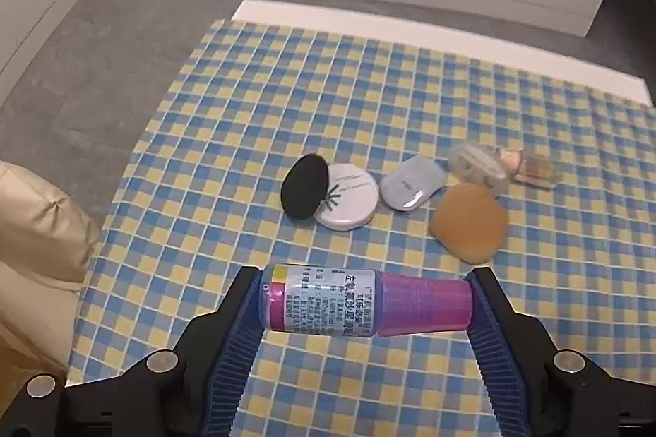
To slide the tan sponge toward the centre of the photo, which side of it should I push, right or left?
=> right
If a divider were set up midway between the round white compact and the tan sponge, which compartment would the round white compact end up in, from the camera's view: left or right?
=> left
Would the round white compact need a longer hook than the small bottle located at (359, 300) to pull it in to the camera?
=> yes
